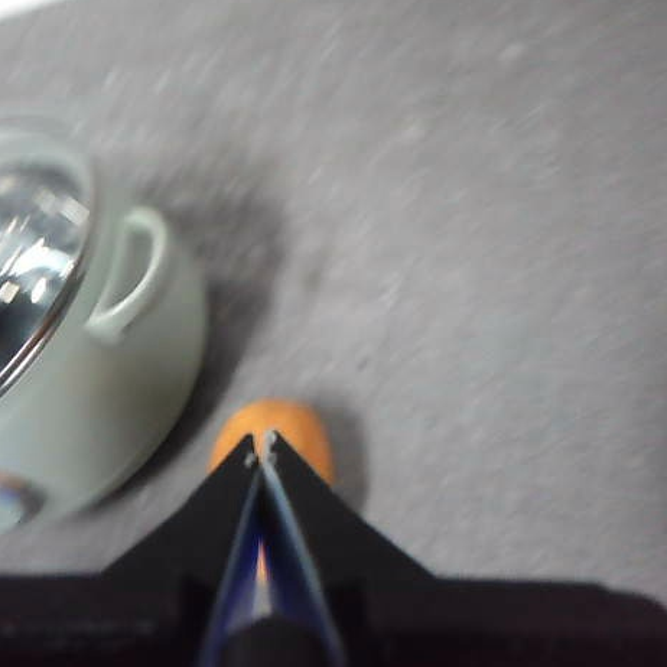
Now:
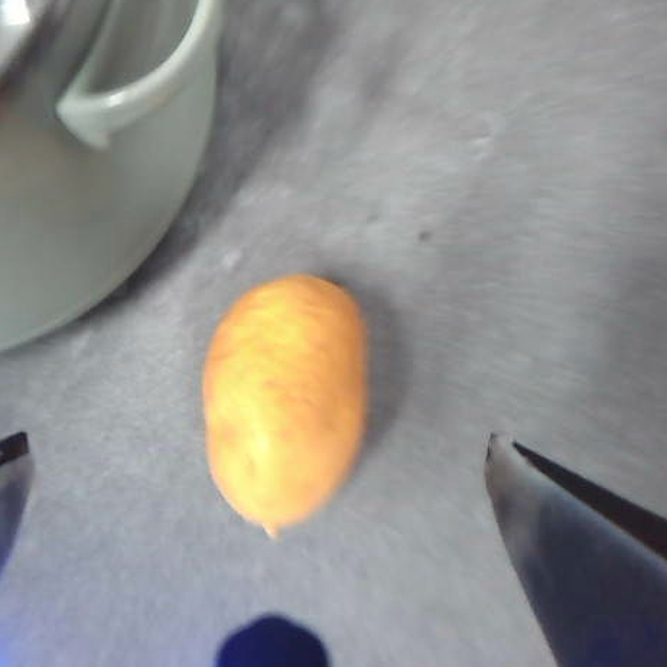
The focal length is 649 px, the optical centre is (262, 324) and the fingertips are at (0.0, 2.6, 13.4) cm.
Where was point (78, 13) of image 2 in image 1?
[93, 270]
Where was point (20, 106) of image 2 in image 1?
[63, 327]
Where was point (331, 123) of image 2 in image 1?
[289, 309]
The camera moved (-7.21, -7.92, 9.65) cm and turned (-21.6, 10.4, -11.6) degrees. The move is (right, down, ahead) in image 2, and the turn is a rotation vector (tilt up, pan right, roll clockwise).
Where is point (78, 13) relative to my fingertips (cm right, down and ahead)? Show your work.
Same point in image 1: (93, 270)
Lens distortion: small
Without the rotation = (93, 270) rotated by (21.6, -10.4, 11.6) degrees = (-27, -67)
Shift in x = -27 - 78 = -105 px
Pixels from centre = -27 - 262 = -289 px
Depth = (focal length * move right - pixels from centre * move ahead) / shift = (649 * (-7.21) - (-289) * 9.65) / (-105) = (-4679.29 - (-2788.85)) / (-105) = -1890.44 / (-105) = 18.0 cm
Right of the camera = (x - centre x) * depth / focal length = (78 - 262) * 18.0 / 649 = -5.1 cm
Down from the camera = (y - centre y) * depth / focal length = (13 - 324) * 18.0 / 649 = -8.6 cm
From the fingertips = (right, down, depth) - fingertips = (-5.1, -8.6, 18.0) - (0.0, 2.6, 13.4) = (-5.1, -11.2, 4.6) cm
Between the fingers? no
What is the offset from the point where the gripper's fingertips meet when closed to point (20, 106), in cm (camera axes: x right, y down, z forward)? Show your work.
Same point in image 1: (63, 327)
Lens distortion: small
Without the rotation = (63, 327) rotated by (21.6, -10.4, 11.6) degrees = (-69, -2)
Shift in y = -2 - 106 = -108 px
Pixels from centre = -2 - 324 = -326 px
Depth = (focal length * move down - pixels from centre * move ahead) / shift = (649 * (-7.92) - (-326) * 9.65) / (-108) = (-5140.08 - (-3145.9)) / (-108) = -1994.18 / (-108) = 18.5 cm
Right of the camera = (x - centre x) * depth / focal length = (20 - 262) * 18.5 / 649 = -6.9 cm
Down from the camera = (y - centre y) * depth / focal length = (106 - 324) * 18.5 / 649 = -6.2 cm
From the fingertips = (right, down, depth) - fingertips = (-6.9, -6.2, 18.5) - (0.0, 2.6, 13.4) = (-6.9, -8.8, 5.1) cm
Between the fingers? no
